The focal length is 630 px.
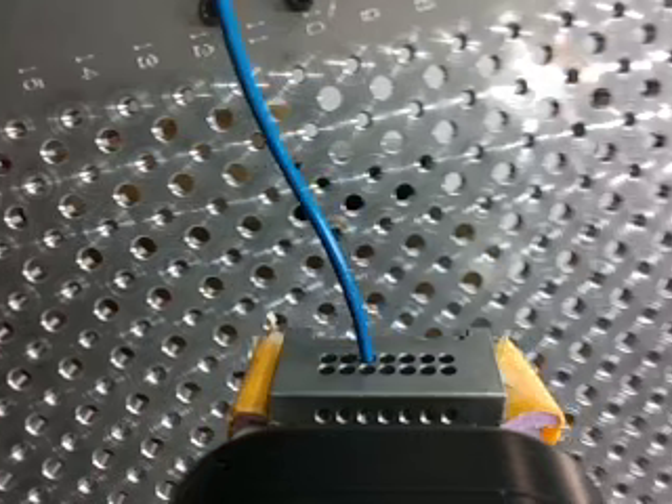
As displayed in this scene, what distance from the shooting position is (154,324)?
0.817ft

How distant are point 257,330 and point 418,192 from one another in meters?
0.08

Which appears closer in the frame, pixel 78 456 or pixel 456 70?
pixel 456 70

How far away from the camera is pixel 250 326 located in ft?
0.82

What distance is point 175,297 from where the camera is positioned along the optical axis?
0.25m

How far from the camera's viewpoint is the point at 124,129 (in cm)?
23.3

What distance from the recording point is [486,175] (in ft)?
0.79

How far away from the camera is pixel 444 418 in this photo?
10.7cm

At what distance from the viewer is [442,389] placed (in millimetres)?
106

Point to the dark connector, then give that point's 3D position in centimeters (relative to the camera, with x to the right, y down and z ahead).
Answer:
[389,379], at (0.9, 2.2, 10.9)

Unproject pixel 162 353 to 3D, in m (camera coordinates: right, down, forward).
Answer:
(-0.067, 0.040, 0.252)

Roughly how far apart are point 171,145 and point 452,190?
0.348ft

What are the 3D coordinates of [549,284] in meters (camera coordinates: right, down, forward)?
(0.087, 0.013, 0.253)

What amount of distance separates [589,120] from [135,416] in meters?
0.21

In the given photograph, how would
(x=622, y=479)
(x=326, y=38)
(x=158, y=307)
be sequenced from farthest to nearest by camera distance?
(x=622, y=479), (x=158, y=307), (x=326, y=38)

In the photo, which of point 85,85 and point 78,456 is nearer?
point 85,85

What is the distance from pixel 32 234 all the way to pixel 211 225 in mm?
64

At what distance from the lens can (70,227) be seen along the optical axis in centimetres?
24.0
